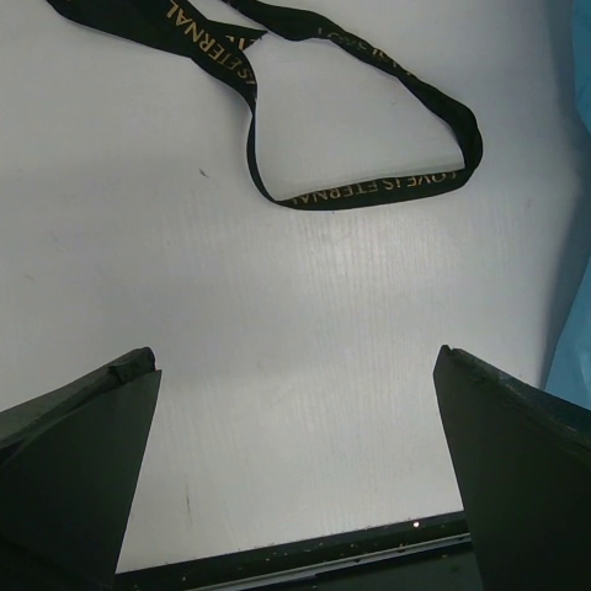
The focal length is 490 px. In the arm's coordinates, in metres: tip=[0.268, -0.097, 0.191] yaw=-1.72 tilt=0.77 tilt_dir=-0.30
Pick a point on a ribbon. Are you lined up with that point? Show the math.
Ribbon: pixel (373, 190)
Where the gripper would land, going straight down: (264, 295)
Offset right in the picture ≈ 0.072 m
Offset up in the picture ≈ 0.070 m
Picture right, in the arm's axes = (cos(yaw), sin(yaw)) = (cos(-1.72), sin(-1.72)) = (-0.149, -0.989)
Picture up, in the arm's axes = (-sin(yaw), cos(yaw)) = (0.989, -0.149)
Move = offset right × picture right + offset up × picture up = 0.072 × (-0.149, -0.989) + 0.070 × (0.989, -0.149) = (0.059, -0.082) m
Goal = tip + move = (0.268, -0.097) + (0.059, -0.082) = (0.327, -0.179) m
Length of the move = √(0.059² + (-0.082)²) = 0.101 m
Lined up (within 0.02 m)? 0.101 ≥ 0.02, so no
